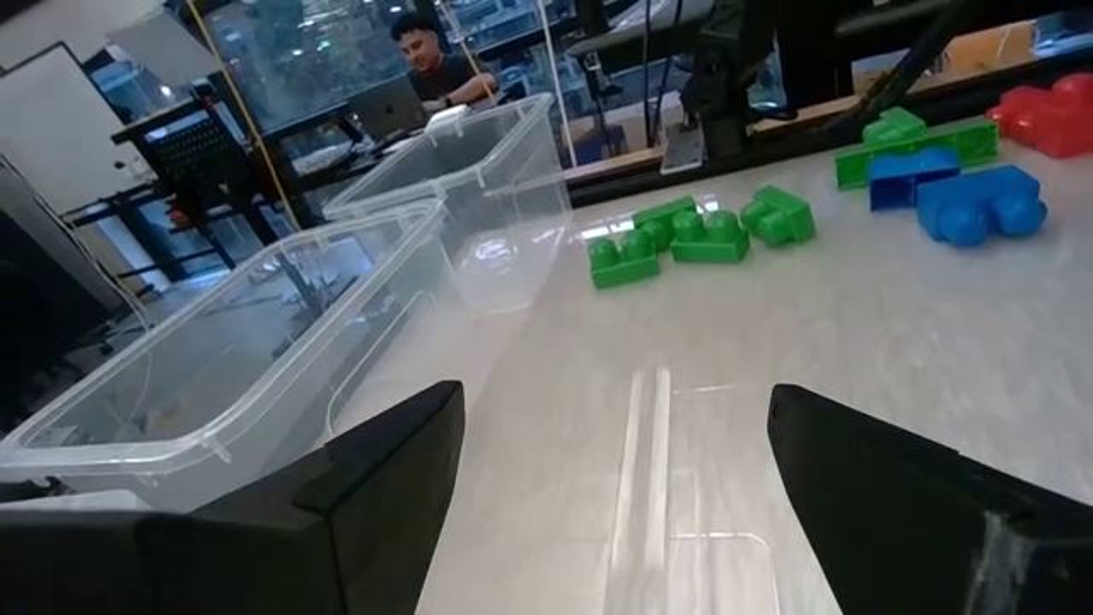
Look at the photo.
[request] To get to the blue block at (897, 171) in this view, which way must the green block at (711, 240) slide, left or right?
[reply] Right.
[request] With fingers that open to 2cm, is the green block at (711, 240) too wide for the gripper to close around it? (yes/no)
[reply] Yes.
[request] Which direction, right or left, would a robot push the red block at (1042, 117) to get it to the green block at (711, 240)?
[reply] Left.
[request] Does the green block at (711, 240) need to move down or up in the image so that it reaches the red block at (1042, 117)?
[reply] Up.
